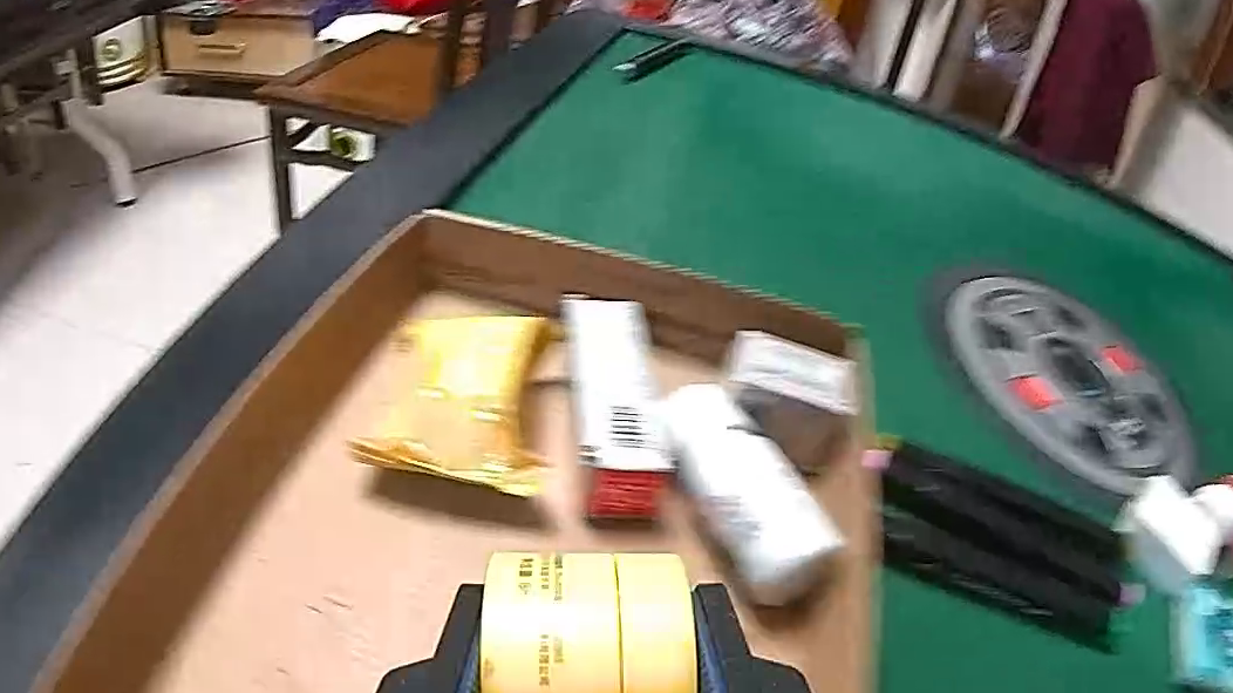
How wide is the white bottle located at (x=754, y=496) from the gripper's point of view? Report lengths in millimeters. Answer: 37 mm.
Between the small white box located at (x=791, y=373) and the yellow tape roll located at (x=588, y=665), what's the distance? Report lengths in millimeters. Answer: 194 mm.
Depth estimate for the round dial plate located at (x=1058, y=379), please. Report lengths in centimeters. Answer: 36.6 cm.
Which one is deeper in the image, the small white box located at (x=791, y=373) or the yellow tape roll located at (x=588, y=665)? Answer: The small white box.
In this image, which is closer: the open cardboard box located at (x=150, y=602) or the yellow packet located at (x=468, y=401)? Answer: The open cardboard box.
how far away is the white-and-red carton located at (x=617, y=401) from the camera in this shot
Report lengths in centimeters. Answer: 25.2 cm.
